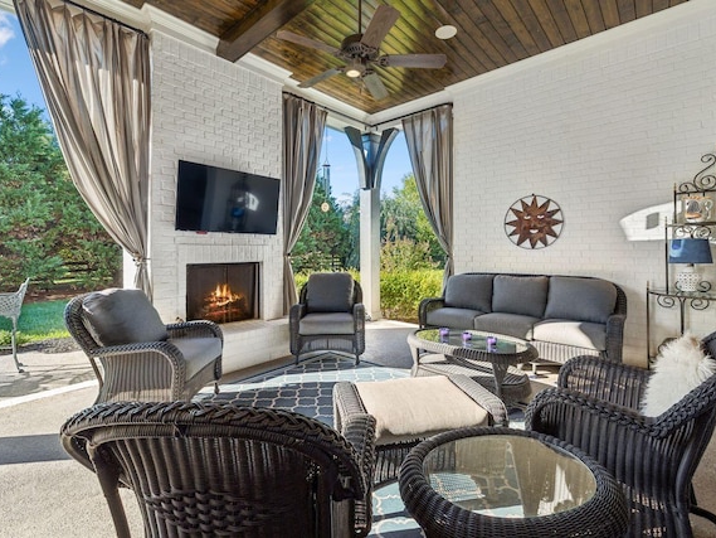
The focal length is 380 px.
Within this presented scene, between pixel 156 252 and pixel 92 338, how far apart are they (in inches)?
55.4

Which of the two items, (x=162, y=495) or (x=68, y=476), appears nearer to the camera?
(x=162, y=495)

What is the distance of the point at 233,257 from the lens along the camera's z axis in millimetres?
4473

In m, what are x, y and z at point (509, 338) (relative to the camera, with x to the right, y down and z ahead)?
(1.28, 0.59, 3.24)

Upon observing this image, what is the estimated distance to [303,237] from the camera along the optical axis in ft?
24.8

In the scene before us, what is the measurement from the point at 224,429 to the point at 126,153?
3.58 m

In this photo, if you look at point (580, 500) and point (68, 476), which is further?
point (68, 476)

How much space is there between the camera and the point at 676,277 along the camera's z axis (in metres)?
3.77

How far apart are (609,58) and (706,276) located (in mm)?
2497

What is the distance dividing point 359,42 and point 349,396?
2705 mm

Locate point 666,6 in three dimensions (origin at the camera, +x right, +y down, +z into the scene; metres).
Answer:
(2.97, -2.52, 3.65)

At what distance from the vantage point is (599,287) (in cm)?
389

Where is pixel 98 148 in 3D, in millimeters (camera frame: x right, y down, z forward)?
(-2239, -1046, 3368)

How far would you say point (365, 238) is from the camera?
21.5 feet

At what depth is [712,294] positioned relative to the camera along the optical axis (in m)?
3.50

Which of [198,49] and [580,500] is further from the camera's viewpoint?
[198,49]

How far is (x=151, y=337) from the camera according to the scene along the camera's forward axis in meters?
2.86

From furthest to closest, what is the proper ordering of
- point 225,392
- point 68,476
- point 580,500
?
1. point 225,392
2. point 68,476
3. point 580,500

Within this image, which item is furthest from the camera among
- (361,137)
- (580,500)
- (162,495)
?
(361,137)

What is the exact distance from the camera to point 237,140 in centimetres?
447

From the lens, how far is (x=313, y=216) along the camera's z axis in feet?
25.8

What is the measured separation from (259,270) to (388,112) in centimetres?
337

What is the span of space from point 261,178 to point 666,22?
4520 millimetres
